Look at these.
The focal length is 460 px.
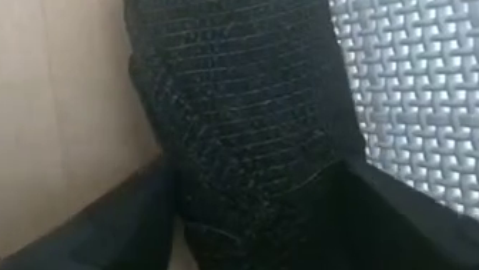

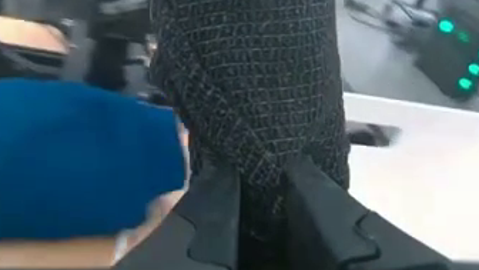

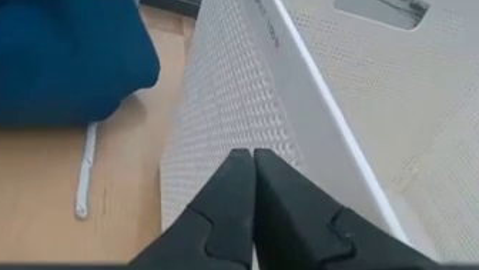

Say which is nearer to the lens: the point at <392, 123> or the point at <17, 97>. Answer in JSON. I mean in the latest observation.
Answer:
{"estimate": "point at <17, 97>"}
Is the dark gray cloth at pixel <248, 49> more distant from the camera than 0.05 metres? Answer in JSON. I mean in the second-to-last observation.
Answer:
{"estimate": true}
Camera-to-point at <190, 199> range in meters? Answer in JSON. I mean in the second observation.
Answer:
{"estimate_m": 0.081}
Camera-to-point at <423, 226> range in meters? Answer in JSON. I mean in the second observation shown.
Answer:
{"estimate_m": 0.546}
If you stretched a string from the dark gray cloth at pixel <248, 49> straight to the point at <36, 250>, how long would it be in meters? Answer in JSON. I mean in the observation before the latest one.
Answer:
{"estimate_m": 0.409}
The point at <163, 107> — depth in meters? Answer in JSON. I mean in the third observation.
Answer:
{"estimate_m": 0.464}
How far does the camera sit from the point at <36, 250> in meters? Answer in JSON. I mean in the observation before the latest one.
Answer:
{"estimate_m": 0.438}
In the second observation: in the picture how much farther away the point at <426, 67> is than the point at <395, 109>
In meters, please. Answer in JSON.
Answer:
{"estimate_m": 3.198}
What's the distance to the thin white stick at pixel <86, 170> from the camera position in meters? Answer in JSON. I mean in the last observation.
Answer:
{"estimate_m": 0.366}
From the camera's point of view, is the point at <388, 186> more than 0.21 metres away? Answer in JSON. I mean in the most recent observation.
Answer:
{"estimate": true}
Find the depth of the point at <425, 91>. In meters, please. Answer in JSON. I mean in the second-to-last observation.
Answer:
{"estimate_m": 3.280}
